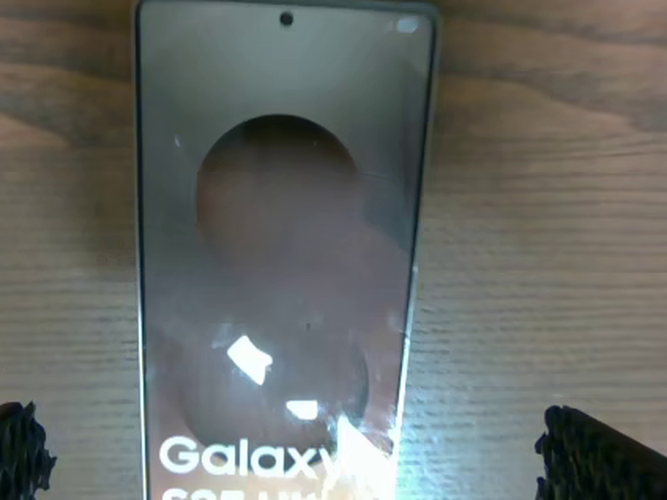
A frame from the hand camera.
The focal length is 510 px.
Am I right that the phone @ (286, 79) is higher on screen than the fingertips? Yes.
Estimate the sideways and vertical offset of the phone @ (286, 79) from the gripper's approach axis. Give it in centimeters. Left by 0.3 centimeters; up by 5.5 centimeters.
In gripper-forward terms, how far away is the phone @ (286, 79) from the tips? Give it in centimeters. About 6.4 centimeters.
